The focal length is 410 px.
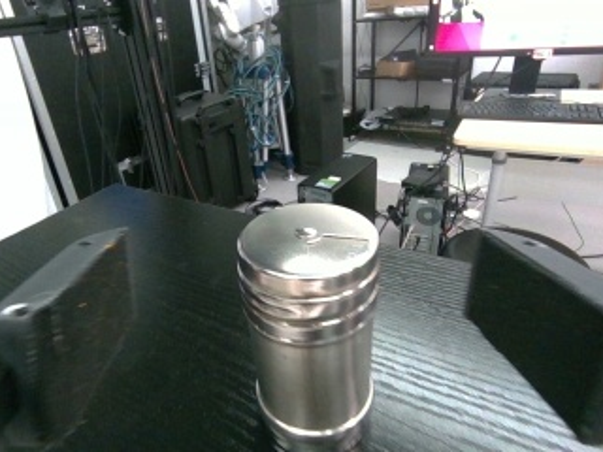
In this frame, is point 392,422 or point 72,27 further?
point 72,27

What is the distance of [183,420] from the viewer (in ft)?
0.508

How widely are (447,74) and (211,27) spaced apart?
146.5 cm

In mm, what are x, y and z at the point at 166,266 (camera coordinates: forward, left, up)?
(245, 83, -25)

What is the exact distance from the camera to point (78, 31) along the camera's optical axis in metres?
0.995

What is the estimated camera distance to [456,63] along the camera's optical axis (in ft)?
8.590

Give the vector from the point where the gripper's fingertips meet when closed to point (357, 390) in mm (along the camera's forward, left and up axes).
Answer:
(18, -20, -46)

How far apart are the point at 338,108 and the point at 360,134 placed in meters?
0.697

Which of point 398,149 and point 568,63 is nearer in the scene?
point 568,63

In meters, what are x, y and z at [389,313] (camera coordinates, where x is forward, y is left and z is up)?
(0.203, -0.042, -0.042)

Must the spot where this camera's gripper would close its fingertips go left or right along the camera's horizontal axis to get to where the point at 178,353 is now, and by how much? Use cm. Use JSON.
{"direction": "left", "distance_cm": 5.5}

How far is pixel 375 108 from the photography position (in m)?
3.243

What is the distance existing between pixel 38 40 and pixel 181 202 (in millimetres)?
1685

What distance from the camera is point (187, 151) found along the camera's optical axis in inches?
72.13

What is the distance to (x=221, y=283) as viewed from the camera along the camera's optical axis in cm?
22.9

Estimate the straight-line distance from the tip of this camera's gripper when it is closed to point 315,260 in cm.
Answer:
0.7

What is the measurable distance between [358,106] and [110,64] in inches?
79.24

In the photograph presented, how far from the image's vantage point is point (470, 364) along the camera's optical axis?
0.175 meters

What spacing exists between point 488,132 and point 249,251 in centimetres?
120.1

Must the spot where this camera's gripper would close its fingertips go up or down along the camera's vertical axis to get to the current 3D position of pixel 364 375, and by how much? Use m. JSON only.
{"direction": "down", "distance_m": 0.041}

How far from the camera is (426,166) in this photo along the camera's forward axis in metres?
1.724

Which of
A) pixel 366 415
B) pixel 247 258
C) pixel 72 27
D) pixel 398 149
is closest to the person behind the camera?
pixel 247 258

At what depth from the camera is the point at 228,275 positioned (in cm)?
23.5

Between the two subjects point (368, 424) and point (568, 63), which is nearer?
point (368, 424)

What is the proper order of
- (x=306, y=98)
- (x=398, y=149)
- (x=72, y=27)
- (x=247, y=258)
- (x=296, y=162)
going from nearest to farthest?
1. (x=247, y=258)
2. (x=72, y=27)
3. (x=306, y=98)
4. (x=296, y=162)
5. (x=398, y=149)

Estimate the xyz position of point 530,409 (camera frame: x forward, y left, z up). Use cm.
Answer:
(15.7, -8.3, -6.7)

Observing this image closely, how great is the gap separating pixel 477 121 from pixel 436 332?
1207 millimetres
